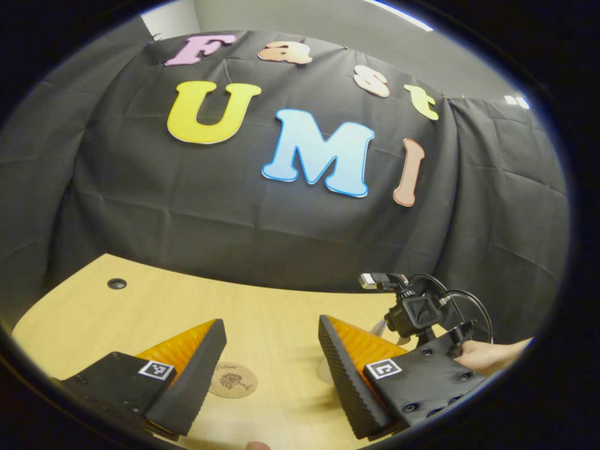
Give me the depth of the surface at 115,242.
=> 55.5 cm
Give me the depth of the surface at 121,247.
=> 56.6 cm
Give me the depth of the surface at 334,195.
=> 76.3 cm
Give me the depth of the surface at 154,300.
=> 38.5 cm
